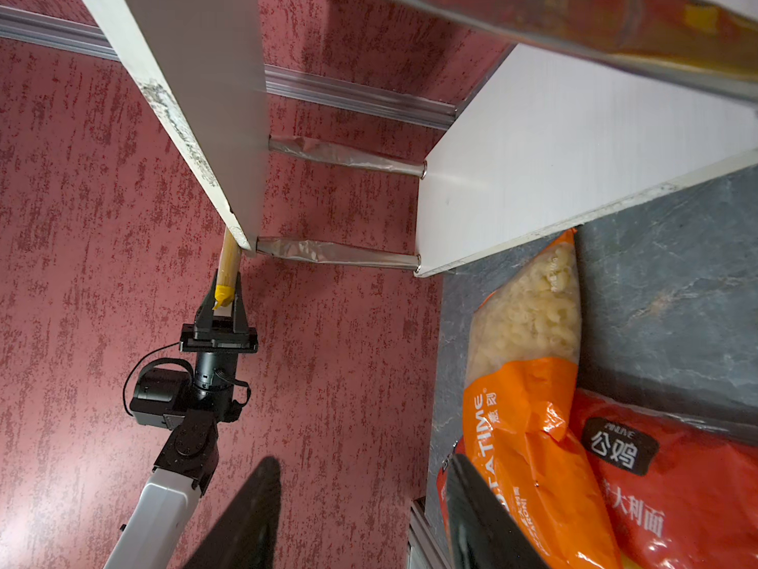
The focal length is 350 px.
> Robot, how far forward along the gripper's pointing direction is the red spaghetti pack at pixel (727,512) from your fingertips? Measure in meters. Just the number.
0.044
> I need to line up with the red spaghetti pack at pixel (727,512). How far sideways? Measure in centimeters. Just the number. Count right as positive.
19.2
